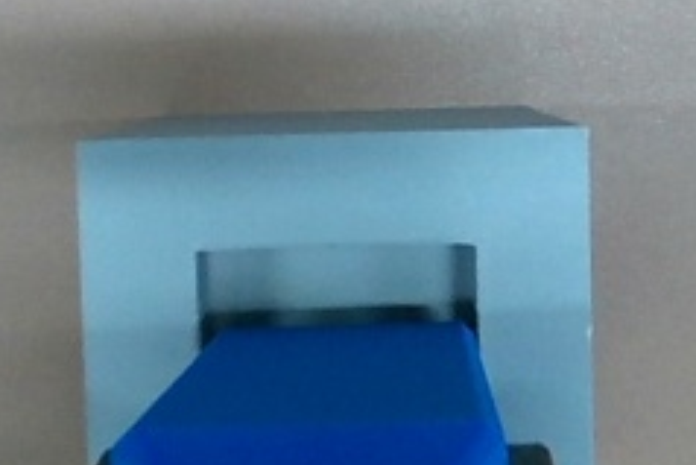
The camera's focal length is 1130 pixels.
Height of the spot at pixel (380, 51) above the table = 0.0 inches
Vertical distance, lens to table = 10.9 inches
